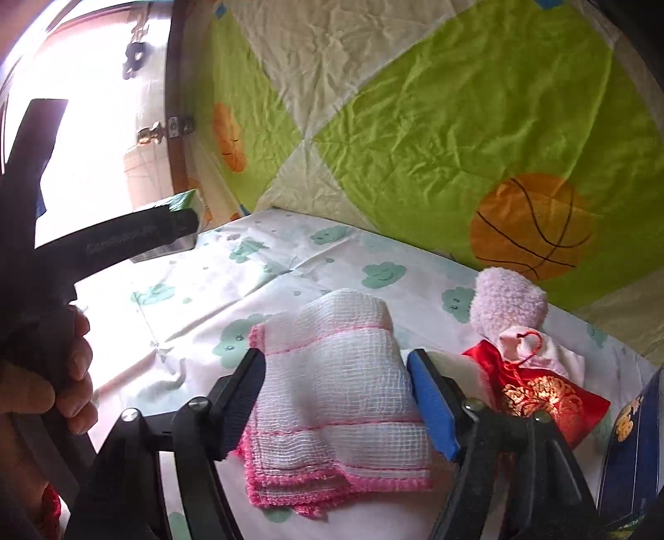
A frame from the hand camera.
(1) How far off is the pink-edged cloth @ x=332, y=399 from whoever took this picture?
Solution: Close to 0.112 m.
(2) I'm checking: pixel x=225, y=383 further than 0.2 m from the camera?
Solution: No
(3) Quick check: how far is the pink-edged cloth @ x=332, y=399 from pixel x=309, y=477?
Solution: It comes to 0.050 m.
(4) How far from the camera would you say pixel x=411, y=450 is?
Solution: Approximately 0.088 m.
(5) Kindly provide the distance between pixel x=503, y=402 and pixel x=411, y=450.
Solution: My estimate is 0.089 m.
